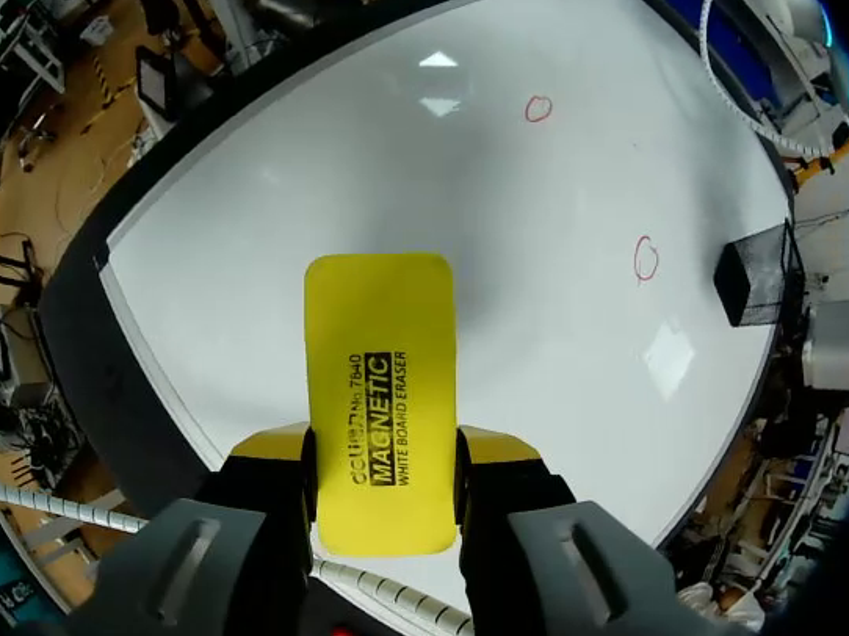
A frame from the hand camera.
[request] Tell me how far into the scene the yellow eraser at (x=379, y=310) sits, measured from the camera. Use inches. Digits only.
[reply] 3.8
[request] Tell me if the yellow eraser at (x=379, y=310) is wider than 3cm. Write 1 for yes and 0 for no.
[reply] 1
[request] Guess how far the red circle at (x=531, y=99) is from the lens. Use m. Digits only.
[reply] 0.233
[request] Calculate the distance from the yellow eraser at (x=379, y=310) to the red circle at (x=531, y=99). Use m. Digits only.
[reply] 0.253
